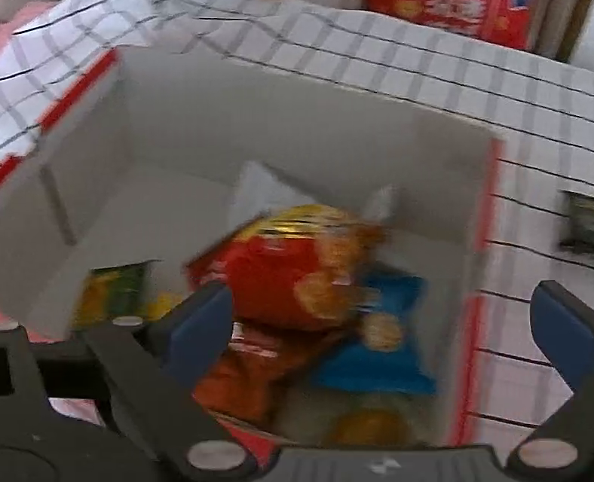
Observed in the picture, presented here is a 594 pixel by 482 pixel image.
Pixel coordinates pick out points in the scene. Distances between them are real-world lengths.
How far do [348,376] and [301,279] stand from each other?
0.06m

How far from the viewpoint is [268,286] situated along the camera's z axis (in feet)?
0.99

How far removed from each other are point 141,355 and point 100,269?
316mm

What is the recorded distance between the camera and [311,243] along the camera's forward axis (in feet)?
0.98

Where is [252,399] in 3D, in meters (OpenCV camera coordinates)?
(-0.025, 0.083, 0.287)

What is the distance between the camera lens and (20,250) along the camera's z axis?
334 millimetres

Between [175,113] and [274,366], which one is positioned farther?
[175,113]

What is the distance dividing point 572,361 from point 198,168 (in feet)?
1.18

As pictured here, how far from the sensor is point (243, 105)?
378 millimetres

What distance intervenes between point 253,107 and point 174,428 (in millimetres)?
329

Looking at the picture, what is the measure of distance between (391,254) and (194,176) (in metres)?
0.17

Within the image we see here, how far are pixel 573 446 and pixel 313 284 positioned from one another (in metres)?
0.24

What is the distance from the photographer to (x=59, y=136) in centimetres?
33.9

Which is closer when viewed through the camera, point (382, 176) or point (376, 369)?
point (376, 369)

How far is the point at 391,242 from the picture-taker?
0.41 m

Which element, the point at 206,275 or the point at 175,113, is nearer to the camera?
the point at 206,275

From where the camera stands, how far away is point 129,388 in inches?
3.14

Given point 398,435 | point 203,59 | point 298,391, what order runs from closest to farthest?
1. point 398,435
2. point 298,391
3. point 203,59

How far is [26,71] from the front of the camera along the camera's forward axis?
19.36 inches

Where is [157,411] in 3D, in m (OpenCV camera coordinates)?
(-0.020, 0.024, 0.074)

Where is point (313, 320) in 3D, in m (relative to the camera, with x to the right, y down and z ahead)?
(0.008, 0.043, 0.302)

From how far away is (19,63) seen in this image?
0.49 meters

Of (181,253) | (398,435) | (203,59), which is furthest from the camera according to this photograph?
(181,253)
